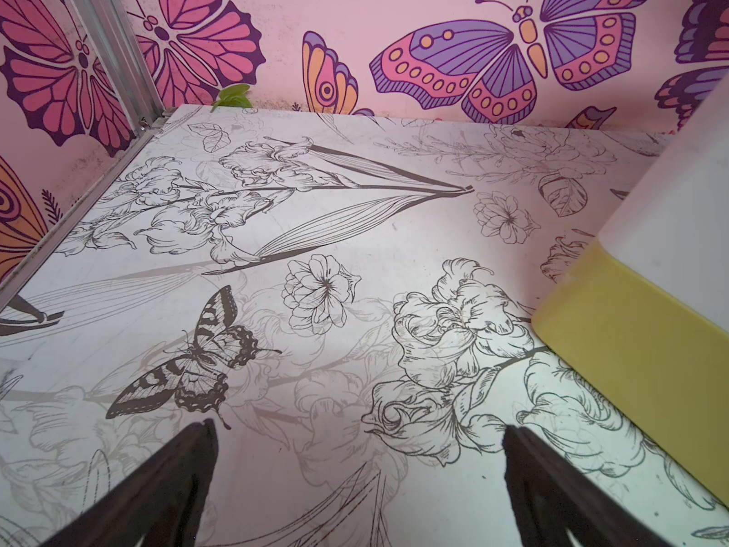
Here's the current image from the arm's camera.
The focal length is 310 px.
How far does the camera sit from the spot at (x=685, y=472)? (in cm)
15.9

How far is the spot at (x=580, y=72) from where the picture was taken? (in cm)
35.3

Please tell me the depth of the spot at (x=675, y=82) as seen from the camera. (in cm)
35.5

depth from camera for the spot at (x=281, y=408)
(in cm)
16.9

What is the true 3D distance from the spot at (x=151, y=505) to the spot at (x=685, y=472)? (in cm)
23.3

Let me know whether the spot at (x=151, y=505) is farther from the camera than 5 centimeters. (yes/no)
yes

